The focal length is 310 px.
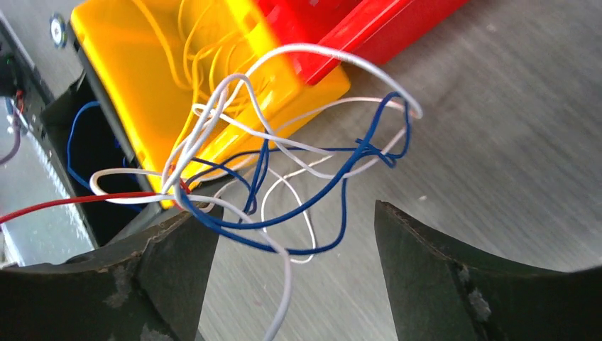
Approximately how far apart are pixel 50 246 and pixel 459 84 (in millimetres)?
674

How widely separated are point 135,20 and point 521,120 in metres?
0.254

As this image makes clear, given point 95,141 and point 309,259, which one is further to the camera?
point 95,141

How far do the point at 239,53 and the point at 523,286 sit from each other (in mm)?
216

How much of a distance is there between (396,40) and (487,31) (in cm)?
4.7

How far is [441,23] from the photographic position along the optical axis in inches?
6.08

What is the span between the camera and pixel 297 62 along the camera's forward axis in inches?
4.47

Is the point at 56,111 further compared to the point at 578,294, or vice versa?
the point at 56,111

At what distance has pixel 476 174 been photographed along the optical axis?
159 mm

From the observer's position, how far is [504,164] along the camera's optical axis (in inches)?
5.97

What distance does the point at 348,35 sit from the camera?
0.101m

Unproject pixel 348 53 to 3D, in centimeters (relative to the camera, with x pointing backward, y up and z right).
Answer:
(-10.5, 4.0, 1.6)

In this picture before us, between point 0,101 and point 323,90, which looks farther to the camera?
point 0,101

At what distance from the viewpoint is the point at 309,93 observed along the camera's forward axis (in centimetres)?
14.4

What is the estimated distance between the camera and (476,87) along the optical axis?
15.2 centimetres

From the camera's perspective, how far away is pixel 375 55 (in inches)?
5.60

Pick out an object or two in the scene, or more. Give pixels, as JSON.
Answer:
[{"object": "red cable", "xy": [85, 199]}]

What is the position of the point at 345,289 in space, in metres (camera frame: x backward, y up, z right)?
(-0.219, -0.084, 0.030)
